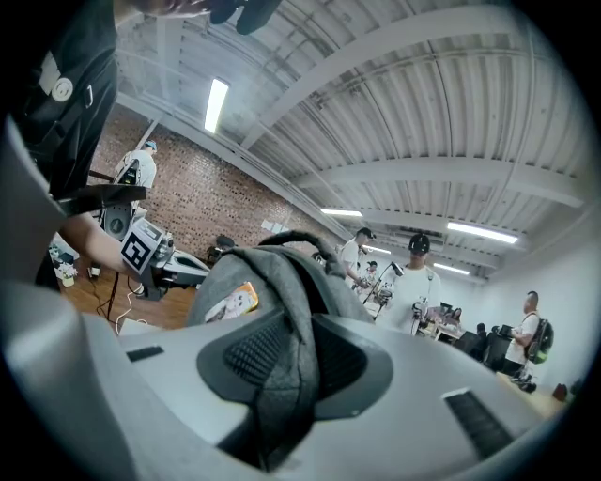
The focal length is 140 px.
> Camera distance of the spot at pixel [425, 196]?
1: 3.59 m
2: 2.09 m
2
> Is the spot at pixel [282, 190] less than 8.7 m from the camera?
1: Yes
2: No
1
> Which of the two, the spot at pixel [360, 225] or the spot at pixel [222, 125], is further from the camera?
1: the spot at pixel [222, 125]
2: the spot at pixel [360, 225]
2
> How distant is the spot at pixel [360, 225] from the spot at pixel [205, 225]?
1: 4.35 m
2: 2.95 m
1
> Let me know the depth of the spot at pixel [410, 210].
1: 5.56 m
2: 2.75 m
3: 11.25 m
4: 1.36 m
2
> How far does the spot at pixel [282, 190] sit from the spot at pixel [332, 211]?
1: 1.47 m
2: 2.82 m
1
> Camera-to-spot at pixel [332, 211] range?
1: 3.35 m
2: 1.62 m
1
